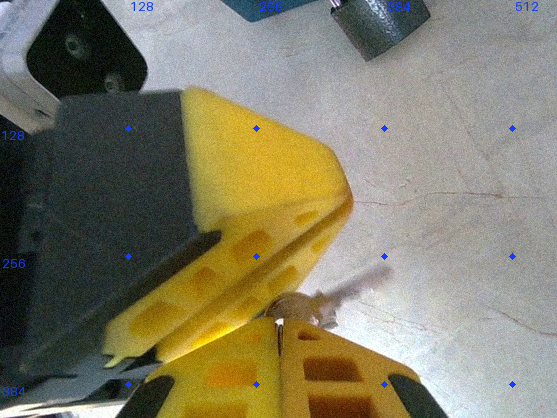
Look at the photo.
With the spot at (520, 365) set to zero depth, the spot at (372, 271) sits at three centimetres.
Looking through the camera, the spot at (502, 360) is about thirteen centimetres away.
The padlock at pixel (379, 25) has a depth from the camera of fourteen centimetres.
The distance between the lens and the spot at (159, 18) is twenty-six centimetres.
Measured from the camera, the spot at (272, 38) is twenty centimetres away.
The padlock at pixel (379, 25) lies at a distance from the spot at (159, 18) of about nineteen centimetres.
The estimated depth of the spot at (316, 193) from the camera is seven centimetres.
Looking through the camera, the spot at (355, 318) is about seventeen centimetres away.
